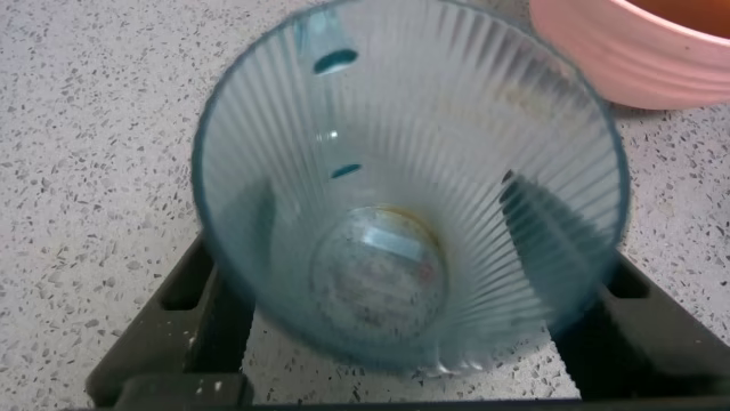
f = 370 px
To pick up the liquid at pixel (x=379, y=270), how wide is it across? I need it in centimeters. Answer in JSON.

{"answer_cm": 5.7}

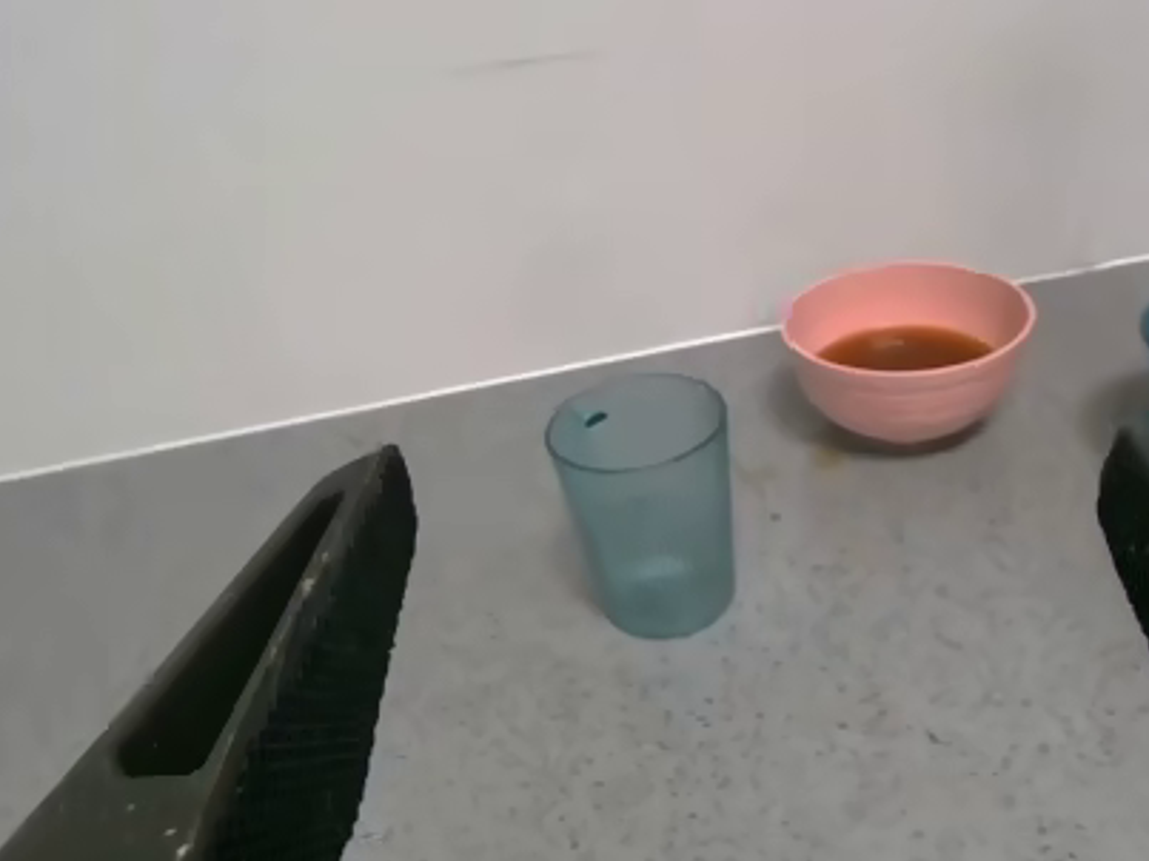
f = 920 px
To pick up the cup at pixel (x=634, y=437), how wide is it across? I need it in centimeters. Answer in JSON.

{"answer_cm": 7.1}

